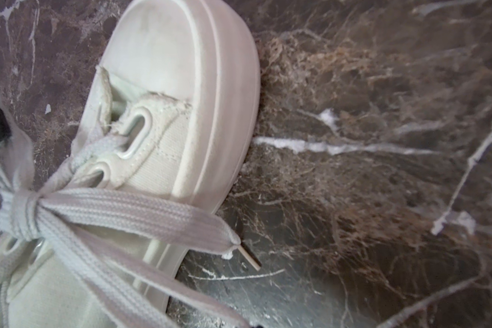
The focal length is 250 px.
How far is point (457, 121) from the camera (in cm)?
10.4
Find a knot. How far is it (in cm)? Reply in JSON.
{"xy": [17, 213], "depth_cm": 10.8}
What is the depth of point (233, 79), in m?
0.113
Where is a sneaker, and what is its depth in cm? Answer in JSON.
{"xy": [77, 228], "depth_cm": 10.7}
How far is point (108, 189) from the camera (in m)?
0.111
